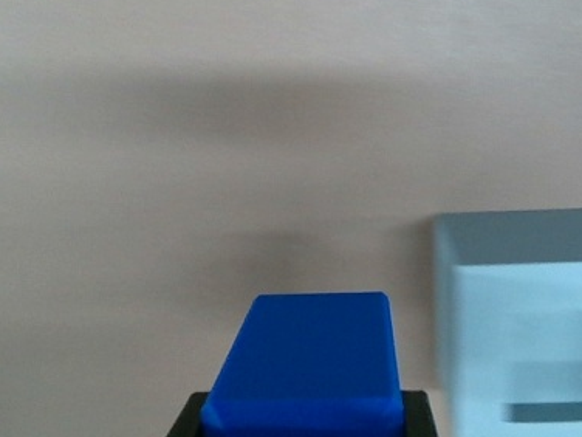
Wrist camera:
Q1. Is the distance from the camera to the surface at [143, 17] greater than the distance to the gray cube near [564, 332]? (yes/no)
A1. yes

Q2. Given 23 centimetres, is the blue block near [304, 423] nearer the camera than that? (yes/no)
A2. yes

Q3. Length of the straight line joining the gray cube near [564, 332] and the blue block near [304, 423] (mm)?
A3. 154 millimetres

